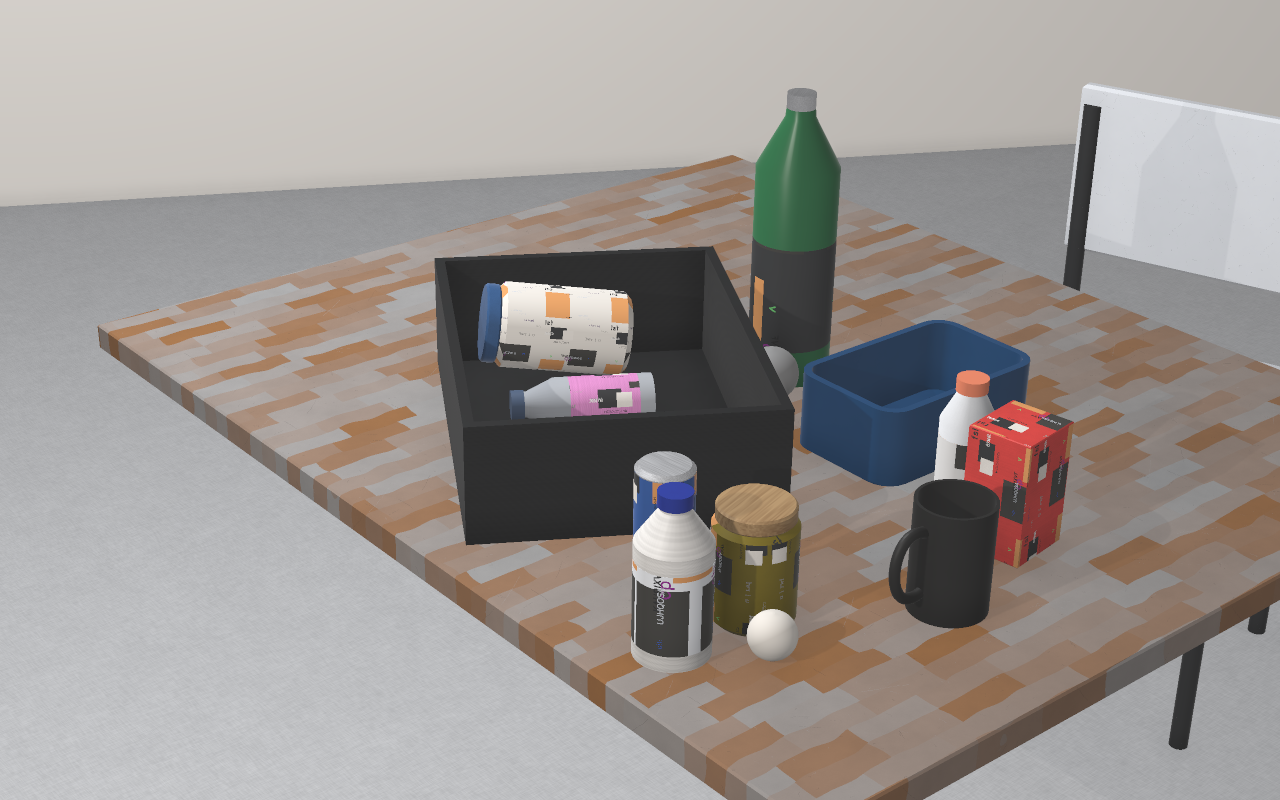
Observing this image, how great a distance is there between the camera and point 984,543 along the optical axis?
5.556 ft

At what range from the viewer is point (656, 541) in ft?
5.297

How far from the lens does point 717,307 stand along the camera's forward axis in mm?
2118

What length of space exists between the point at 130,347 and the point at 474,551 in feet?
1.947

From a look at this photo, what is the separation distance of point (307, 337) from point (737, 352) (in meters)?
0.514

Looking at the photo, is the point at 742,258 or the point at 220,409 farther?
the point at 742,258

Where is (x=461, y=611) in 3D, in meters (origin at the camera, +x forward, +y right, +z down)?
(3.311, -0.293, 0.347)

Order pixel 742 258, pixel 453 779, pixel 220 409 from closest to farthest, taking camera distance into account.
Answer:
pixel 220 409 → pixel 742 258 → pixel 453 779

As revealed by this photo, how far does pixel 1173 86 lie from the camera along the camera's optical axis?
5.491 metres

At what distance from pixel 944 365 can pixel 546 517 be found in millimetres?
518

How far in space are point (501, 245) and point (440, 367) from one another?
0.397 m

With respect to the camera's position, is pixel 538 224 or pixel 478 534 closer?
pixel 478 534

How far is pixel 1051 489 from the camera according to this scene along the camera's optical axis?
181.6cm

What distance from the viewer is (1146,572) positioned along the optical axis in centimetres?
181.1

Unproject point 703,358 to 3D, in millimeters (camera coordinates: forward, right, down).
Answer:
(2200, 69, -45)

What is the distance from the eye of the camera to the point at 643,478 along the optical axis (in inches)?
66.23

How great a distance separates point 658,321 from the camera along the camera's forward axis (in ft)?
7.214

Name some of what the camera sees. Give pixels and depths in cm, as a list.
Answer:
- ball (772, 635): 164.8 cm
- jar (555, 328): 200.5 cm
